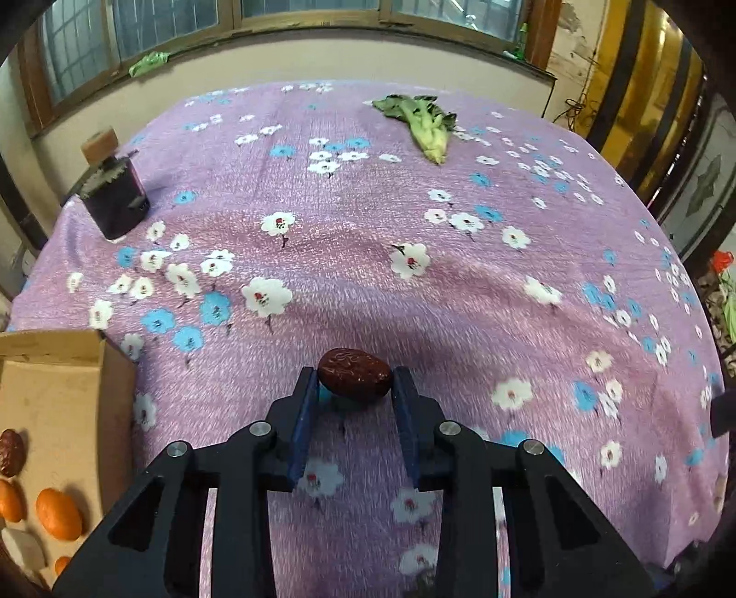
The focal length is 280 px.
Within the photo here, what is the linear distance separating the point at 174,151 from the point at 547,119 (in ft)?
4.858

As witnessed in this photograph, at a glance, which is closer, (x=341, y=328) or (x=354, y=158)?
(x=341, y=328)

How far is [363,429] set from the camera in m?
0.119

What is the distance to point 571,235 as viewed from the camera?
0.206 metres

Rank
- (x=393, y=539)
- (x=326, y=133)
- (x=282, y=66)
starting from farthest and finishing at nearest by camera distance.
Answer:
(x=282, y=66), (x=326, y=133), (x=393, y=539)

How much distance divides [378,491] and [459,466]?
61 mm

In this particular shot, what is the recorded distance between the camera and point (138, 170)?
240 millimetres

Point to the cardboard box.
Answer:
[69,391]

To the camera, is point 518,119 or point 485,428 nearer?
point 485,428

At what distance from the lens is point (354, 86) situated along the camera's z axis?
381mm

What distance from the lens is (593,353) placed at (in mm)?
133

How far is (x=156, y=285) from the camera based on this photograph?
152 millimetres

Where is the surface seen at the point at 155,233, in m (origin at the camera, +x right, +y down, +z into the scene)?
(-0.155, -0.053, 0.177)

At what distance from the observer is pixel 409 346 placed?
0.136 meters

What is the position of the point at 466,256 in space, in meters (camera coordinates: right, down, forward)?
(0.061, -0.025, 0.146)

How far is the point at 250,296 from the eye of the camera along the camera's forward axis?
14.0cm

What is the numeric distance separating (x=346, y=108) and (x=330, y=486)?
0.404m
